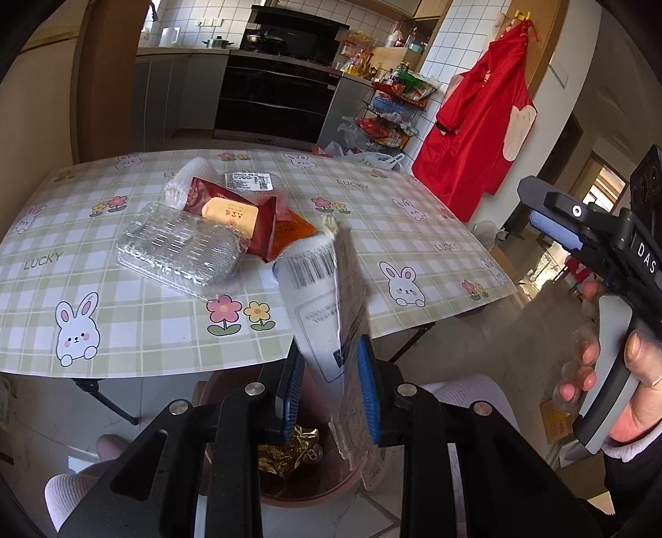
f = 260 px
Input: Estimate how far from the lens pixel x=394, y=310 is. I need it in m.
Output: I'd say 0.359 m.
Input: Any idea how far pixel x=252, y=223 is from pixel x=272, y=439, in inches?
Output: Best guess: 11.8 in.
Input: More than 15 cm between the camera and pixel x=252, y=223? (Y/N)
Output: Y
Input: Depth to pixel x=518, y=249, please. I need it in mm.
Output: 2461 mm, roughly.
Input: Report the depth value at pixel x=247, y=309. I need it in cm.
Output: Its depth is about 28.4 cm.
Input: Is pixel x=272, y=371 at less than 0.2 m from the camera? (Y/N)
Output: Y
